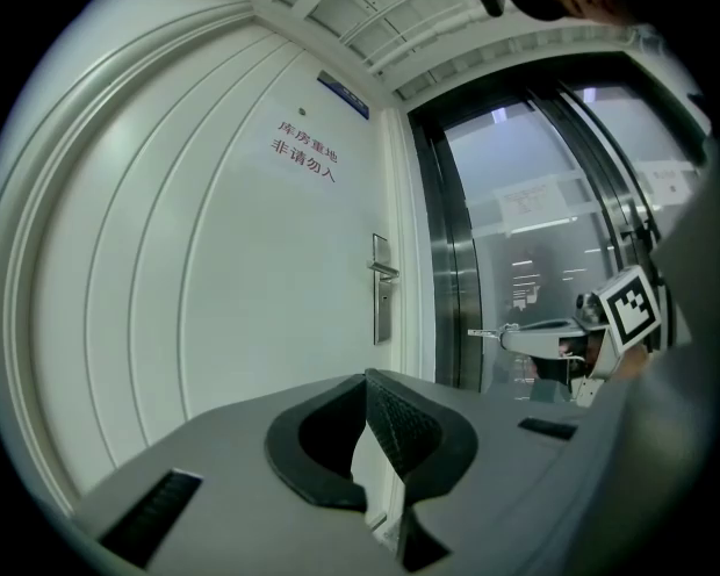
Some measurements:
Depth check: is the spot at pixel (x=300, y=296) in front of the spot at pixel (x=208, y=274) from the camera's point of view?
No

what depth is the spot at pixel (x=303, y=304) at
In m, please.
0.346 m

If I'm looking through this camera, how far away is the spot at pixel (x=297, y=174) in m?
0.358 m

Less than 0.18 m between the lens and the spot at pixel (x=350, y=294)?
No

Tell me the distance from the viewpoint to the spot at pixel (x=275, y=189). In m, please.
0.318 m

